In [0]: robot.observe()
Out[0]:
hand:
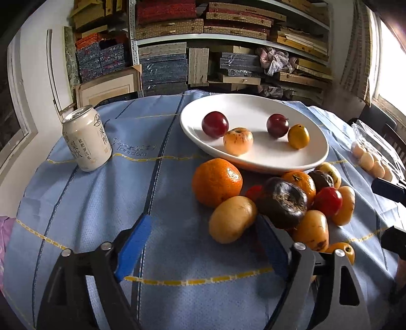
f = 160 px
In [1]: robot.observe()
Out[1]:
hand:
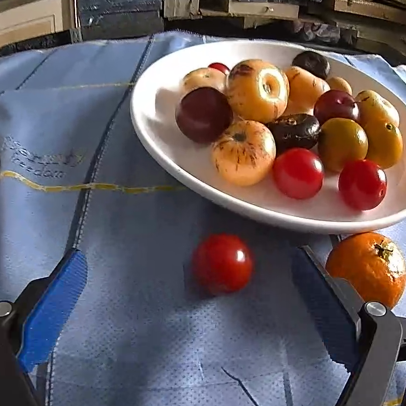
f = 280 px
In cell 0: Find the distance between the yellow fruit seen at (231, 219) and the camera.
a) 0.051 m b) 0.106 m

b

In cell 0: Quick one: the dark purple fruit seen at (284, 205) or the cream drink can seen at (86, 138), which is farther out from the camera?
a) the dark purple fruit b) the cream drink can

b

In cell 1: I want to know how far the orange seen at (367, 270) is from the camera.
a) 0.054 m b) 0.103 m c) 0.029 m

b

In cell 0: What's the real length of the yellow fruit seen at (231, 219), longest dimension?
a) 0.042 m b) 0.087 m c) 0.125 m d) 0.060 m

a

